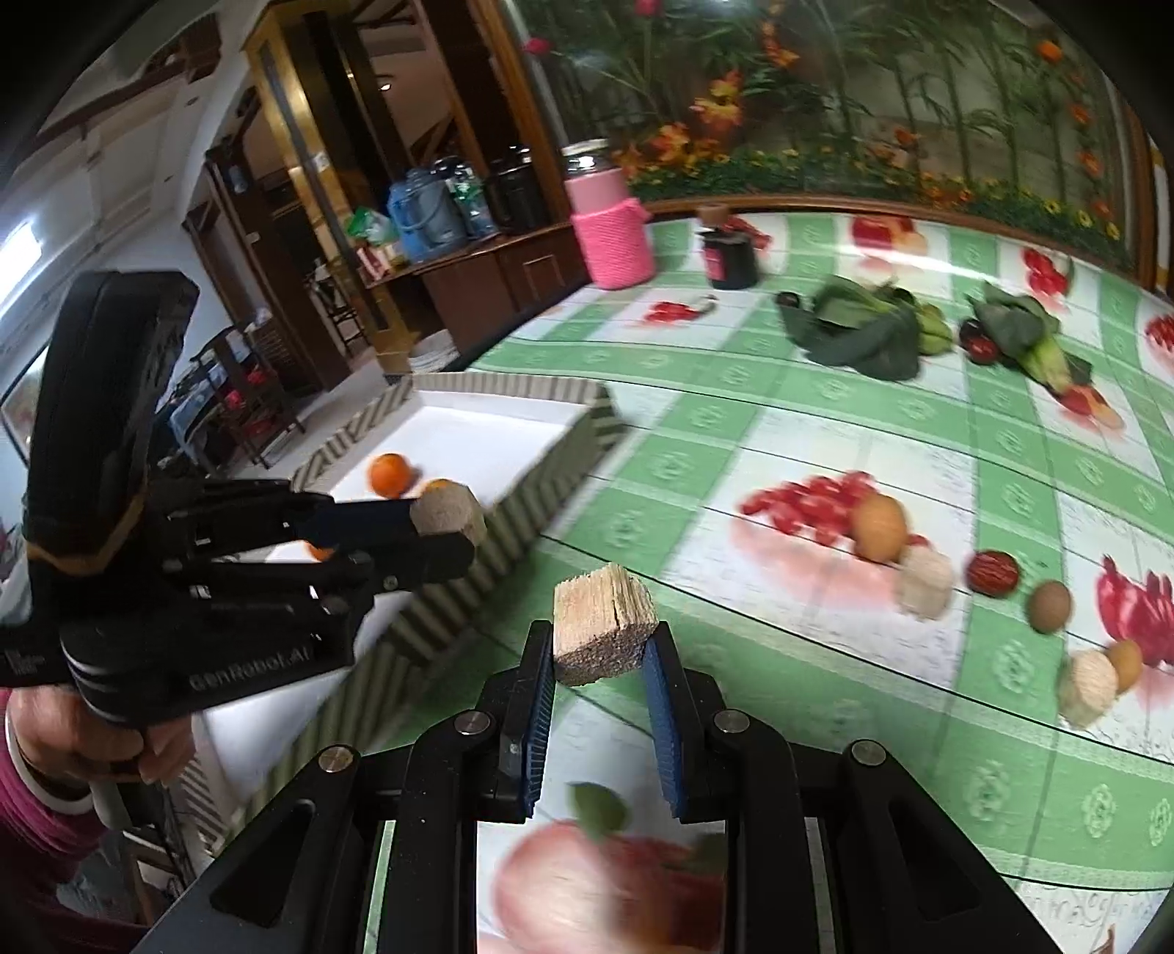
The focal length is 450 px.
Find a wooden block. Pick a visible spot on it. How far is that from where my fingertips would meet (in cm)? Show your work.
Where the fingertips would meet: at (594, 646), depth ≈ 12.9 cm
Wooden block: at (604, 624), depth ≈ 10.5 cm
Forward = object depth − fingertip depth = 10.5 − 12.9 = -2.4 cm
Right of the fingertips ≈ 0.2 cm
Down from the fingertips ≈ -1.2 cm
Total distance = √(forward² + right² + down²) = √((-2.4)² + 0.2² + (-1.2)²) = 2.7 cm
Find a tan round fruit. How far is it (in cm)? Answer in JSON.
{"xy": [879, 527], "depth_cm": 15.7}
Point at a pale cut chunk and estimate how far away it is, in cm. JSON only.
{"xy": [927, 582], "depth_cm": 13.4}
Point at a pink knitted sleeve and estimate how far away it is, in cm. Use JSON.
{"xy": [610, 221], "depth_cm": 42.0}
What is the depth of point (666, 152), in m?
0.924
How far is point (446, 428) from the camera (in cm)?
34.9
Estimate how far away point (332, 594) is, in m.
0.113
